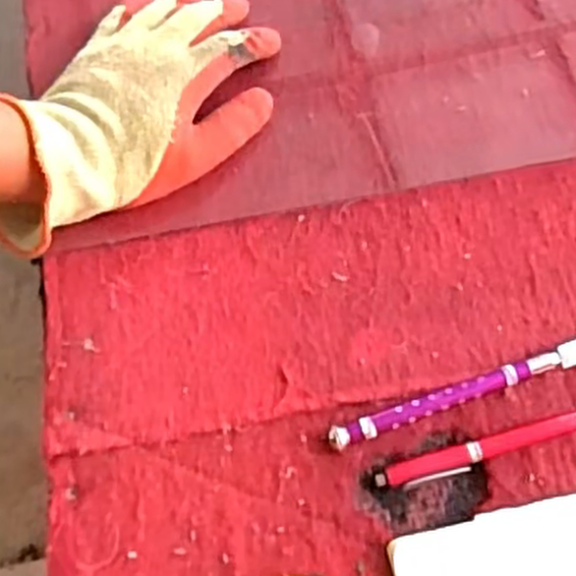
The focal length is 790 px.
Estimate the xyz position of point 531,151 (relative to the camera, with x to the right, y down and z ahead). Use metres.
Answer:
(0.168, -0.094, 0.538)

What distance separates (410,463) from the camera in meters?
0.45

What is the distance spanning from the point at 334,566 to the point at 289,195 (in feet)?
0.74

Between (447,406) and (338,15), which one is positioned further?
(338,15)

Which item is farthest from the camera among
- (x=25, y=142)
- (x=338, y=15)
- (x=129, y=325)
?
(x=338, y=15)

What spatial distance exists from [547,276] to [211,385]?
0.732 ft

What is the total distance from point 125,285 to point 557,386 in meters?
0.27

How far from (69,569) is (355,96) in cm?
34.7

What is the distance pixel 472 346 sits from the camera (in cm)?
48.3

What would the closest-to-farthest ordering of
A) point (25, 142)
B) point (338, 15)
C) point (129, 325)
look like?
point (25, 142) < point (129, 325) < point (338, 15)

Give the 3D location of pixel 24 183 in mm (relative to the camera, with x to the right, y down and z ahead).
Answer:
(-148, -59, 438)

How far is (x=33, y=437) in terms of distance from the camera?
4.275ft

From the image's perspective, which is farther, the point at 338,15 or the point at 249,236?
the point at 338,15

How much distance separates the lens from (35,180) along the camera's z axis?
1.436 feet

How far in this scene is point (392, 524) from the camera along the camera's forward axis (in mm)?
449

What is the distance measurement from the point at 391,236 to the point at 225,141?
12.6 cm

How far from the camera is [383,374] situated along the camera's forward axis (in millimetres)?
475

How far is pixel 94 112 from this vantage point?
0.48 meters

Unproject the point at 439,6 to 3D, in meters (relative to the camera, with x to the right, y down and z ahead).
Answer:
(0.117, -0.217, 0.589)

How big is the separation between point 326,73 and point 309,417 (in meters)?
0.25

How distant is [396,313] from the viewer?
493 mm

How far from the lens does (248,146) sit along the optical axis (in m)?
0.53

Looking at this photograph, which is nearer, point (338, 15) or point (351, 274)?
point (351, 274)
